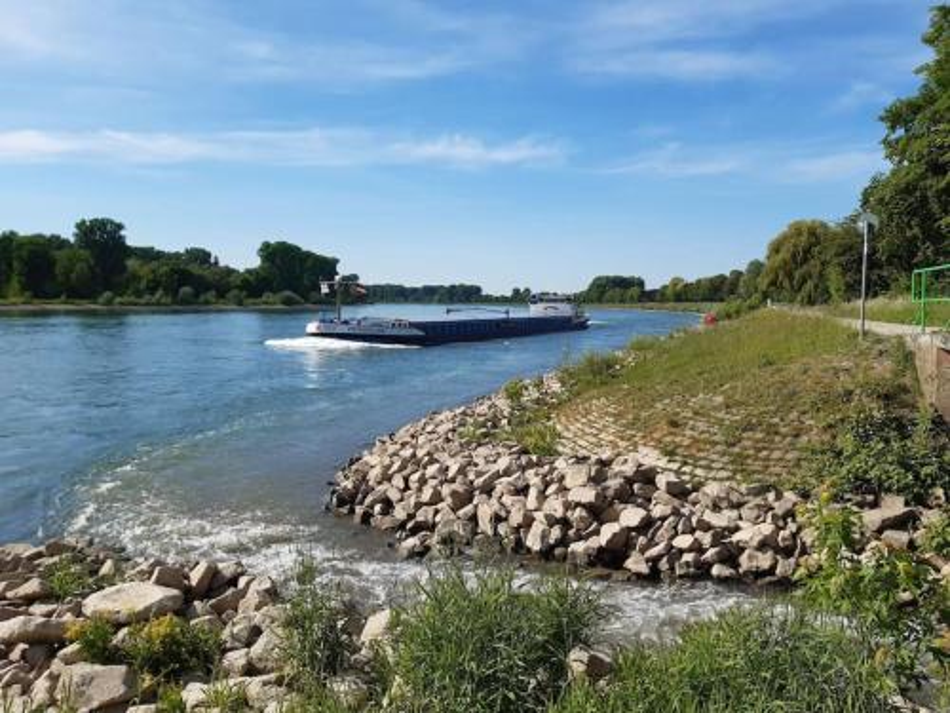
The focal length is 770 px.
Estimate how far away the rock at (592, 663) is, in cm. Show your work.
Opposite edges: (566, 663), (613, 663)
True size ≈ 35.0 cm
Apparent size = 613 - 566 = 47 px
Depth = focal length · true size / apparent size = 770 · 35.0 / 47 = 573.4 cm
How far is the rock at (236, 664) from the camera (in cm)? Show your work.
Opposite edges: (221, 663), (251, 663)
True size ≈ 27.3 cm
Apparent size = 251 - 221 = 30 px
Depth = focal length · true size / apparent size = 770 · 27.3 / 30 = 700.7 cm
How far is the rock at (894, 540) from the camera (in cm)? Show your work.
Opposite edges: (880, 538), (910, 540)
True size ≈ 40.1 cm
Apparent size = √((910 - 880)² + (540 - 538)²) = 30 px
Depth = focal length · true size / apparent size = 770 · 40.1 / 30 = 1029.2 cm
